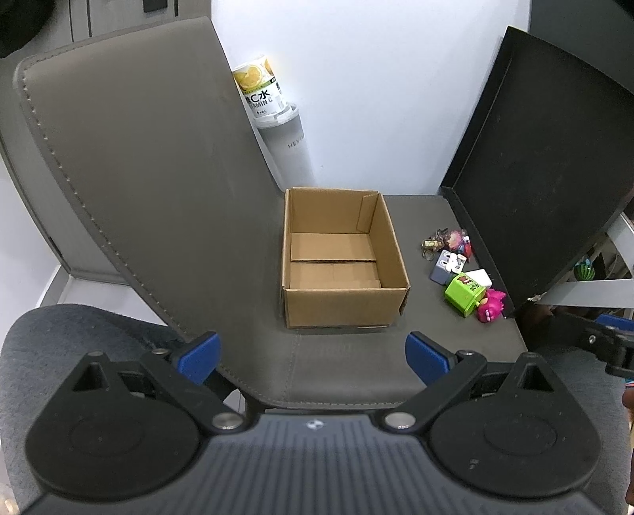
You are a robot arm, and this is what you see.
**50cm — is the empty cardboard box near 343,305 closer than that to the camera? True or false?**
true

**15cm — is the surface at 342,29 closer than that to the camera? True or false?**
false

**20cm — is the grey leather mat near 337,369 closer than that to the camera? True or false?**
false

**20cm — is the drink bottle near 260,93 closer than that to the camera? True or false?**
false

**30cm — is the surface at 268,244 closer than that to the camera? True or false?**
false

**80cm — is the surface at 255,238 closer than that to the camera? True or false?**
true

